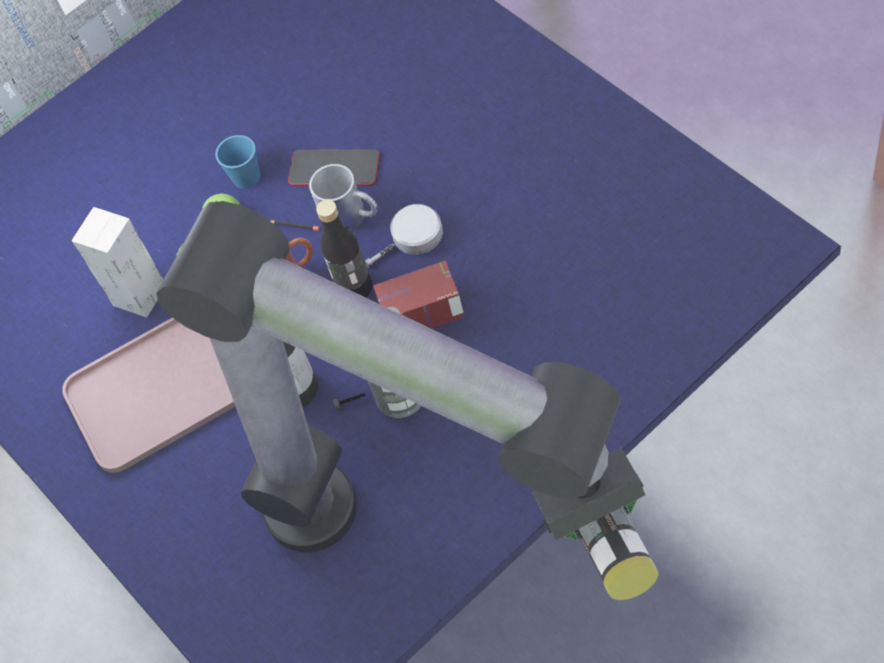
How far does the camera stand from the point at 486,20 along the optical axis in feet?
9.151

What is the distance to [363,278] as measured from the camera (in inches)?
97.57

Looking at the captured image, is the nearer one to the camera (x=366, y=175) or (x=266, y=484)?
(x=266, y=484)

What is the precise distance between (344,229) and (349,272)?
0.284 ft

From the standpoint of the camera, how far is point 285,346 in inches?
89.89

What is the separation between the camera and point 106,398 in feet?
8.171

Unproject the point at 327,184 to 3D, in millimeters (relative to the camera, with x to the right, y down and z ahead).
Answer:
(-196, -251, 2586)

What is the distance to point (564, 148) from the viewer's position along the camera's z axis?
2.616 meters

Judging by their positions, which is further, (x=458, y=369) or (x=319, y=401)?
(x=319, y=401)

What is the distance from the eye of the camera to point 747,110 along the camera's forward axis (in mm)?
3723

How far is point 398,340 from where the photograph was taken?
169.8cm

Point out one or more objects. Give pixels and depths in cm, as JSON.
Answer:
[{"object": "bottle", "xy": [343, 251], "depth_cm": 239.6}, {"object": "box", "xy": [423, 296], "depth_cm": 241.8}]

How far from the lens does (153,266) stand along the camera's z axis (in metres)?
2.533

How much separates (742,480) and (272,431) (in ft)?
4.991

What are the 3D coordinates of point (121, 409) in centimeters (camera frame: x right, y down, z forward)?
(-52.4, 12.7, 247.6)

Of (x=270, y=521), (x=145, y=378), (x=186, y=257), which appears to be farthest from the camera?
(x=145, y=378)

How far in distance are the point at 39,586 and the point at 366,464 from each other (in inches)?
51.26

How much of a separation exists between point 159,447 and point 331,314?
2.734ft
